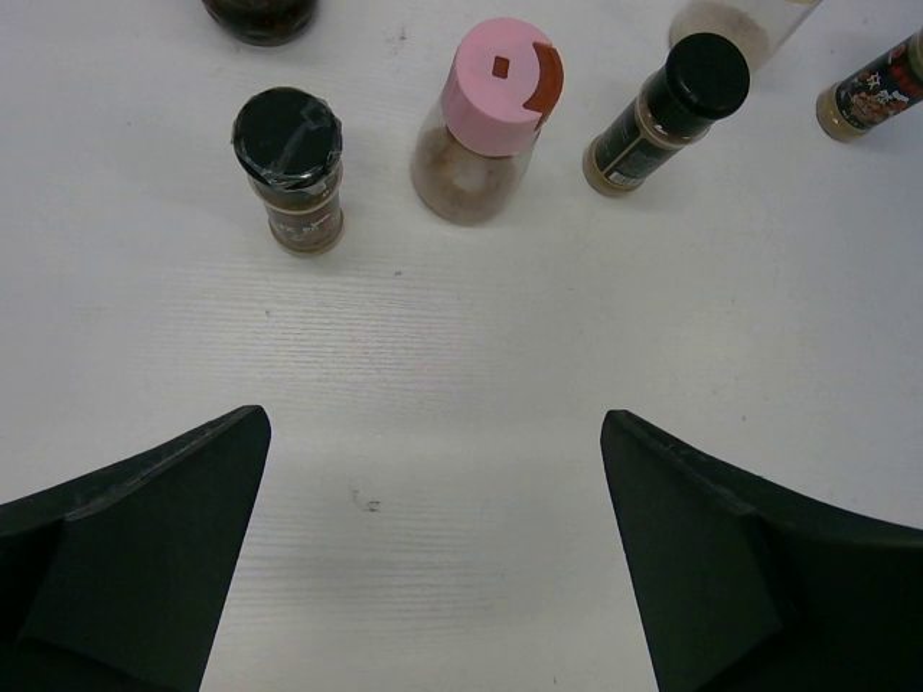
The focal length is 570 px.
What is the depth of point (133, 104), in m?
0.303
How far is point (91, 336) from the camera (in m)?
0.289
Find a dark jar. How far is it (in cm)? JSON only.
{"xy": [261, 22], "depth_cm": 29.7}
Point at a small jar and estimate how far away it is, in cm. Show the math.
Position in the image: (479, 136)
Endpoints: (441, 100), (534, 142)
Span in the image = √((534 − 441)² + (142 − 100)²) = 102 px
True span ≈ 4.4 cm
Depth = focal length × true span ÷ span in the image = 570 × 4.4 ÷ 102 = 24.6 cm
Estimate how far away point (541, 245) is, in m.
0.335
